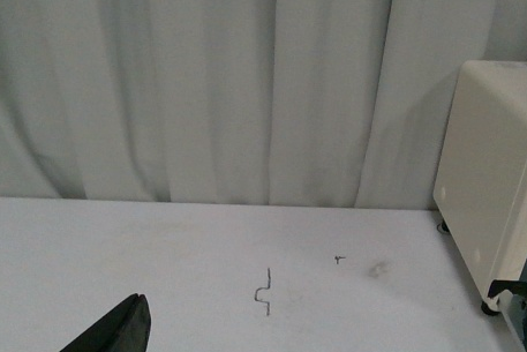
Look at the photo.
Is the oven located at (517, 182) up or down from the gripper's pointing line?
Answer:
Down.
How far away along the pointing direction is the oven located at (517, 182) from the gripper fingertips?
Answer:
25.1 cm.
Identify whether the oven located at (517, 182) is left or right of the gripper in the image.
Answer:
Right.
